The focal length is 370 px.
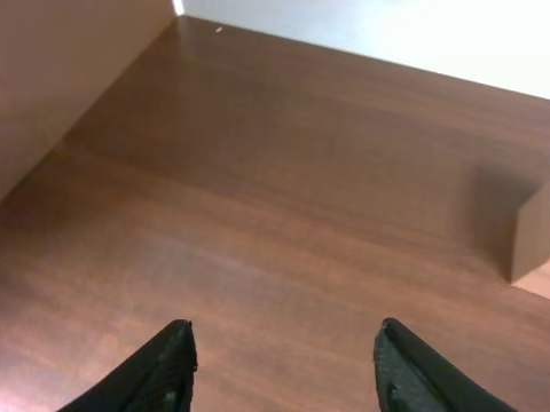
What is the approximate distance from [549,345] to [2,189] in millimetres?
768

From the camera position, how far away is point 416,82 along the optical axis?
0.709 m

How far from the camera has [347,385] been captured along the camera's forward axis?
0.416 m

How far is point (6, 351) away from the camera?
1.449 ft

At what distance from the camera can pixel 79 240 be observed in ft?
1.712

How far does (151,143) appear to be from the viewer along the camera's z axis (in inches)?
24.44

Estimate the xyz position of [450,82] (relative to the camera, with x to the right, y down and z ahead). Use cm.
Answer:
(34.5, -24.1, 71.1)

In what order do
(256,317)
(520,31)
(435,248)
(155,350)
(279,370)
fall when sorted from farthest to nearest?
(520,31)
(435,248)
(256,317)
(279,370)
(155,350)

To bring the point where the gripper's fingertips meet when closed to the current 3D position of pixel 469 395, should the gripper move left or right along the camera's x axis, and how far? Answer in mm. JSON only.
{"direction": "right", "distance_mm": 27}

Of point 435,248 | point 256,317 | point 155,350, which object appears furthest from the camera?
point 435,248

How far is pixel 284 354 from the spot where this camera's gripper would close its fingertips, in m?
0.368

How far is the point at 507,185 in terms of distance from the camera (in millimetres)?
570

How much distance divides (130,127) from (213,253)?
0.950ft

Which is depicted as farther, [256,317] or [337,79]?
[337,79]

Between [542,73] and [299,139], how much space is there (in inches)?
18.64

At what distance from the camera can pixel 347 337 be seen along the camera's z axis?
445mm

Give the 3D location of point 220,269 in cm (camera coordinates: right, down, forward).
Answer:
(-7.2, 8.4, 49.5)

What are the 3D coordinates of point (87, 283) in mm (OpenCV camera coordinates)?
(-241, 100, 487)

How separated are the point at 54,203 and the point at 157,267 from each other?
0.645ft

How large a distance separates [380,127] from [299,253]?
285mm

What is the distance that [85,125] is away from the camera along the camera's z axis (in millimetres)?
644

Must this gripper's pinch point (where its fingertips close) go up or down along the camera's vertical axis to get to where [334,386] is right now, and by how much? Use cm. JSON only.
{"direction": "down", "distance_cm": 17.0}

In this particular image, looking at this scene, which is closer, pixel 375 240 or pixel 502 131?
pixel 375 240

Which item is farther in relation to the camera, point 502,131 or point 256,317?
point 502,131

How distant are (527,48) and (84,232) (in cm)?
79.1

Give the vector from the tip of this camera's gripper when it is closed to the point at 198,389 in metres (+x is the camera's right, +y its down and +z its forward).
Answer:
(-0.088, 0.171, 0.321)

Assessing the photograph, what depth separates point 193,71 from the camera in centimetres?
72.6
